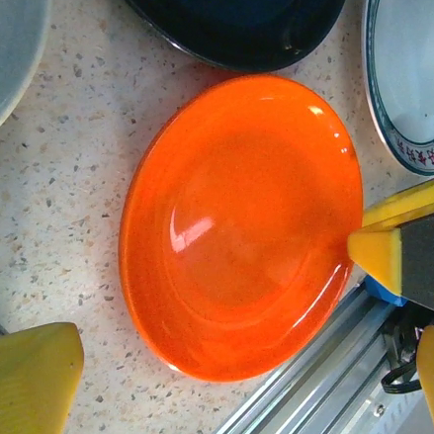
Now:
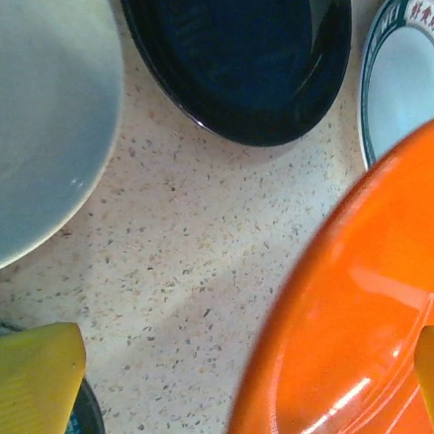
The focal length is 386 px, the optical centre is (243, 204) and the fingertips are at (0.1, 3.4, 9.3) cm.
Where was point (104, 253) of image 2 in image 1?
[44, 194]
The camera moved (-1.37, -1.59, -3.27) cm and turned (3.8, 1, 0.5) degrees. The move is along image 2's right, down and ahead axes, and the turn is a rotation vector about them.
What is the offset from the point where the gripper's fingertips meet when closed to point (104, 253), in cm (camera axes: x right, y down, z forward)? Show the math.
Same point in image 1: (44, 194)
Lens distortion: small
Corrected for the turn = (44, 194) rotated by (-3.8, -1, -0.5) degrees = (35, 221)
Parallax in x = 35 - 104 = -69 px
Pixels from centre = 35 - 243 = -208 px
Depth = (focal length · move right - pixels from centre · move ahead) / parallax = (386 · (-1.37) - (-208) · (-3.27)) / (-69) = (-528.82 - 680.16) / (-69) = -1208.98 / (-69) = 17.5 cm
Right of the camera = (x - centre x) · depth / focal length = (104 - 243) · 17.5 / 386 = -6.3 cm
Down from the camera = (y - centre y) · depth / focal length = (253 - 204) · 17.5 / 386 = 2.2 cm
Offset = (right, down, depth) - fingertips = (-6.3, 2.2, 17.5) - (0.1, 3.4, 9.3) = (-6.4, -1.2, 8.2) cm
Between the fingers? no
